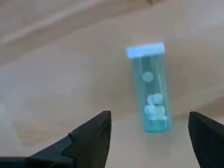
How wide should I open the fingers to get around the teal medicine bottle at (151,92), in inches? Format: JSON
=> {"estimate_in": 1.0}
Length of the teal medicine bottle at (151,92), in inches? Format: JSON
=> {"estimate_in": 2.7}
